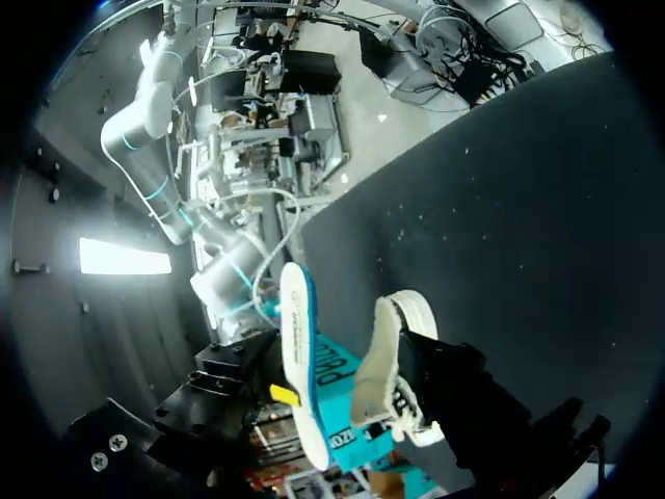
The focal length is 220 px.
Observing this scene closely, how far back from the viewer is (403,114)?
1071 mm

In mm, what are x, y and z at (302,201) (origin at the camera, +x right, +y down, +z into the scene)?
(-241, -366, 1444)

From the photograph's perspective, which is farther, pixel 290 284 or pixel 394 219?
pixel 394 219

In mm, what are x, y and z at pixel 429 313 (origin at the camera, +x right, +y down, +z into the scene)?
(120, 77, 266)

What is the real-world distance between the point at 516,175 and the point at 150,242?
4.275m

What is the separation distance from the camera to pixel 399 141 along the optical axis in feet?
3.871

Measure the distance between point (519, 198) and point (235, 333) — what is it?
43.1 cm

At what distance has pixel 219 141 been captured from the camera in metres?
1.481

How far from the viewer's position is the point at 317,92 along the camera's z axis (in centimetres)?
169.3

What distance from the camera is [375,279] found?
15.10 inches

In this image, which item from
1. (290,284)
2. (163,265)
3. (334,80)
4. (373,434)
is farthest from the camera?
(163,265)

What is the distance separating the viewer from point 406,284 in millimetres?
308

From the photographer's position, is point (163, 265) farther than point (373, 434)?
Yes

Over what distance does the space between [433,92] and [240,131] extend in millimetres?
1749

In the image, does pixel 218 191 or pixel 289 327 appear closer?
pixel 289 327

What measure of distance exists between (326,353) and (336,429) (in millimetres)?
245

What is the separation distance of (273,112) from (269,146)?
115.1 cm

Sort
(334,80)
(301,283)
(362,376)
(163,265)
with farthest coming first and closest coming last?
1. (163,265)
2. (334,80)
3. (362,376)
4. (301,283)

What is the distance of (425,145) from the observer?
0.727 feet

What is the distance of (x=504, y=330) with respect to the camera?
167mm

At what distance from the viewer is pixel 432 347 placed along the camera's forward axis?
0.080 m

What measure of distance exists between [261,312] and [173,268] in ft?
15.021

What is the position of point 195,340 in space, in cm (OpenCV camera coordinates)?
(-323.8, 193.0, 394.8)
